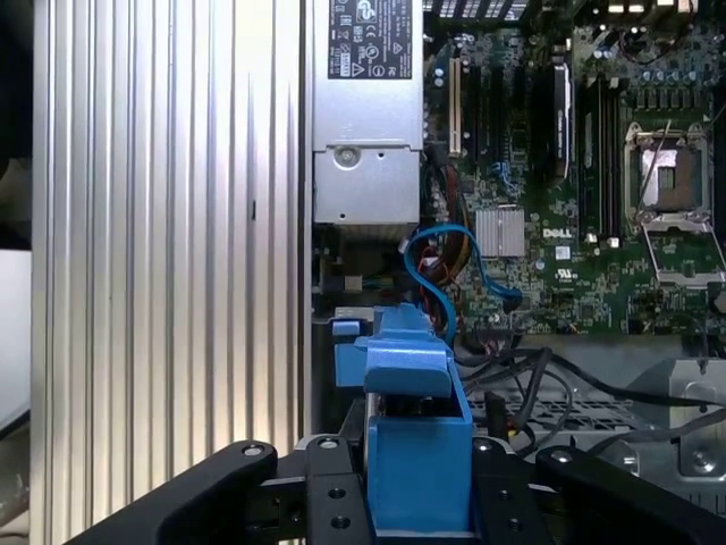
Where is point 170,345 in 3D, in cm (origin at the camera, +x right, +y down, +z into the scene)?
(-18.4, 6.4, 43.0)

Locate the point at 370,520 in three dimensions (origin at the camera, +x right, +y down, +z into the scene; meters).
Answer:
(0.002, 0.046, 0.085)

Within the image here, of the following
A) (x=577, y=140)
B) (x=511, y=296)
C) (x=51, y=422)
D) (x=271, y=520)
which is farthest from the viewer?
(x=51, y=422)

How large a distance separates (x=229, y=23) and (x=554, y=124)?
1.058ft

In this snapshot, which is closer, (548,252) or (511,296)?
(511,296)

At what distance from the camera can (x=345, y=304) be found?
32.1 cm

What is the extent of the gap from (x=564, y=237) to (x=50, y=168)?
49.9 centimetres

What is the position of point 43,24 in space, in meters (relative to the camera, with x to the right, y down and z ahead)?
(-0.318, -0.254, 0.444)

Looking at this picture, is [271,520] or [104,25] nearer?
[271,520]

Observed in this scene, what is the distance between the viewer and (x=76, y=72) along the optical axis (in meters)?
0.438

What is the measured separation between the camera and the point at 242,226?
432mm

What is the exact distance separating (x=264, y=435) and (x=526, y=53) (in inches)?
16.96

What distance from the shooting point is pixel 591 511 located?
3.98 inches

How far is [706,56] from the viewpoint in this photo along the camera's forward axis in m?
0.406

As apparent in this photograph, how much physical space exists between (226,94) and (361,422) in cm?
39.6

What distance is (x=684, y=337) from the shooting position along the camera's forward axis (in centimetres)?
41.5

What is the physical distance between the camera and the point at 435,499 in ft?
0.336

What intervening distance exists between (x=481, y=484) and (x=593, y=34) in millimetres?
444

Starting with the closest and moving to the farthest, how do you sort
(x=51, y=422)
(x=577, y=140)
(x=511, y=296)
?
(x=511, y=296)
(x=577, y=140)
(x=51, y=422)

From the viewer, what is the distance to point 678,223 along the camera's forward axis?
1.315ft

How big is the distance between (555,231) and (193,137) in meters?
0.353

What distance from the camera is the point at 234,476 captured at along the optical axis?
0.100 m

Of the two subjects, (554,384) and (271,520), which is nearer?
(271,520)
